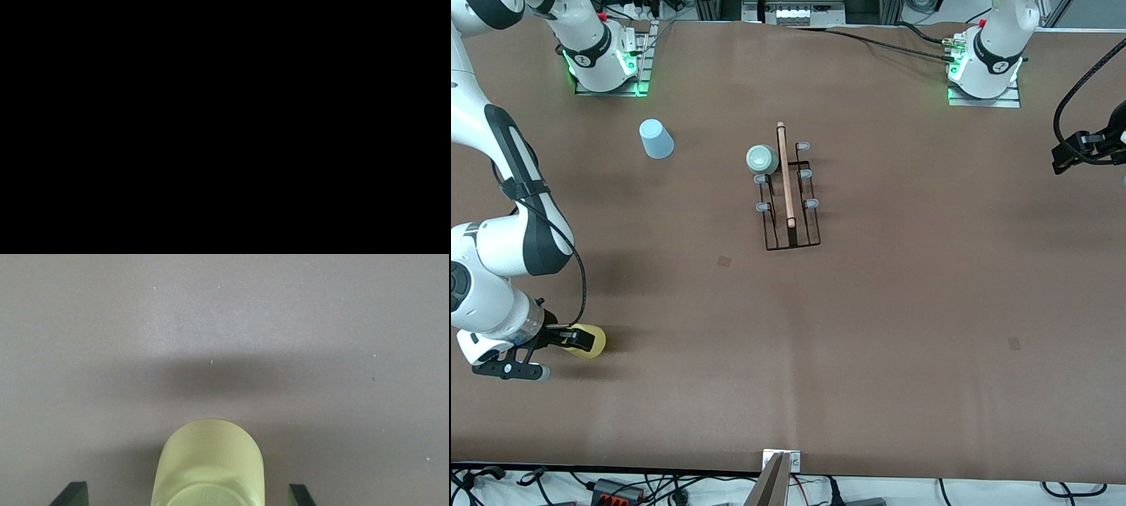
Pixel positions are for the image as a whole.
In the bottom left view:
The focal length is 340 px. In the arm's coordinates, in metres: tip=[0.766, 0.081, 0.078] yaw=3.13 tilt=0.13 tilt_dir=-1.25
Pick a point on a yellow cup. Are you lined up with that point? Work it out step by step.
Yellow cup: at (209, 504)
Going straight down, the gripper lands at: (192, 492)
Gap right in the image ≈ 0.008 m
Gap up in the image ≈ -0.004 m
Image right, in the arm's axes = (cos(yaw), sin(yaw)) = (cos(3.13), sin(3.13)) = (-1.000, 0.012)
Image up, in the arm's axes = (-sin(yaw), cos(yaw)) = (-0.012, -1.000)
Move = gap right · image right + gap up · image up = 0.008 · (-1.000, 0.012) + (-0.004) · (-0.012, -1.000) = (-0.008, 0.004) m
Target = tip + move = (0.766, 0.081) + (-0.008, 0.004) = (0.758, 0.085) m
Length of the move = √((-0.008)² + 0.004²) = 0.009 m
Lined up (within 0.02 m)? 0.009 < 0.02, so yes
